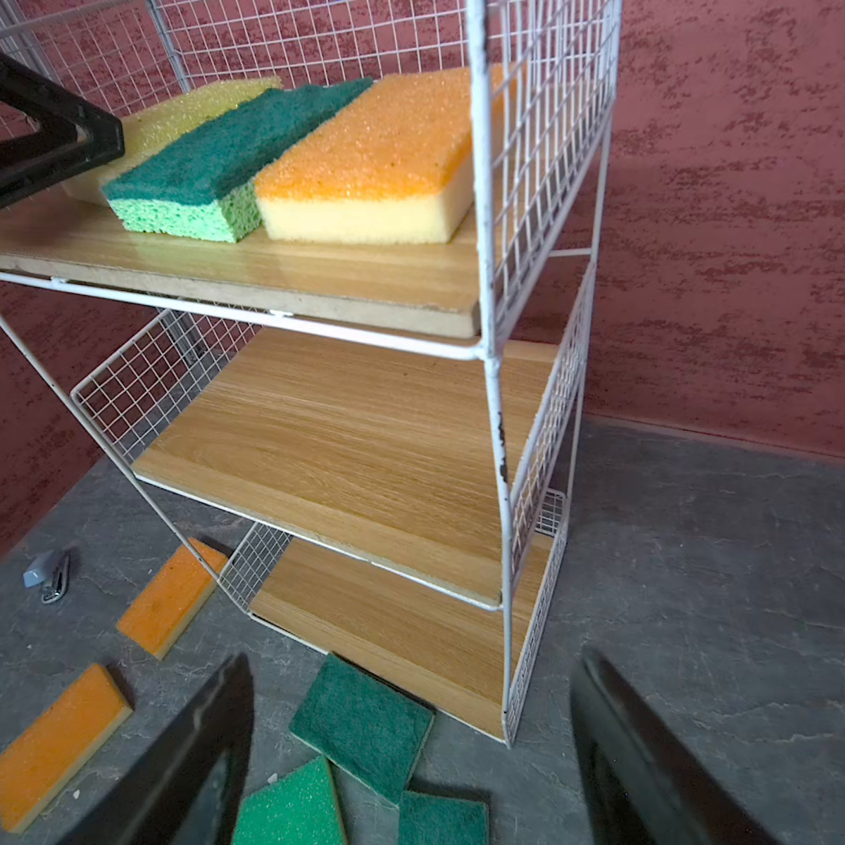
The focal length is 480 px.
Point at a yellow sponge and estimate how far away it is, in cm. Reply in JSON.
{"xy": [171, 118], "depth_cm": 25.3}
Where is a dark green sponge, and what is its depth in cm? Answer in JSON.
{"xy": [420, 817], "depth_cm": 37.0}
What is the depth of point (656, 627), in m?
0.446
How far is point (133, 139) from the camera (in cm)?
23.9
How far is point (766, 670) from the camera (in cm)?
40.9
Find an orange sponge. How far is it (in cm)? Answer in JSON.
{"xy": [162, 611], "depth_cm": 53.3}
